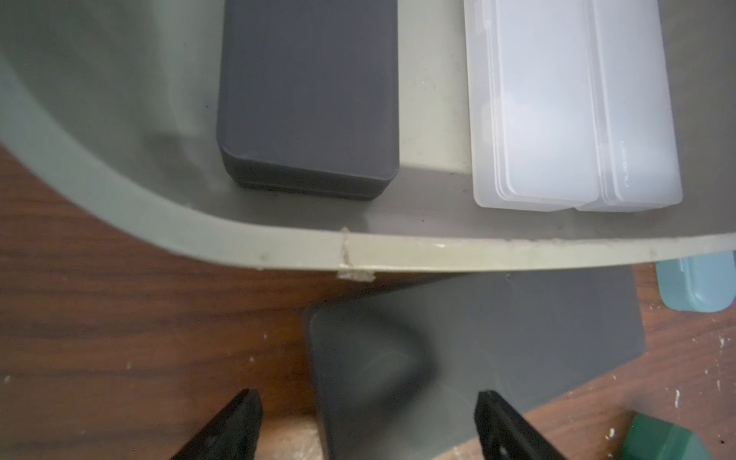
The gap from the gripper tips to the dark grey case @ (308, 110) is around 9.9 centimetres.
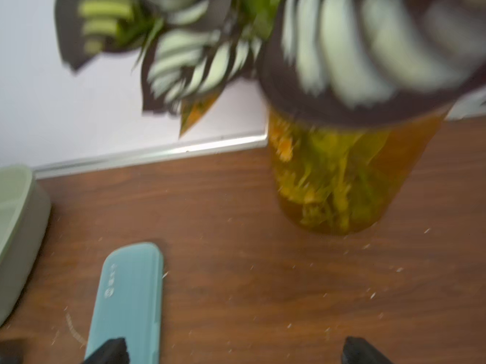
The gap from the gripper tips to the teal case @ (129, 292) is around 21.3 centimetres.
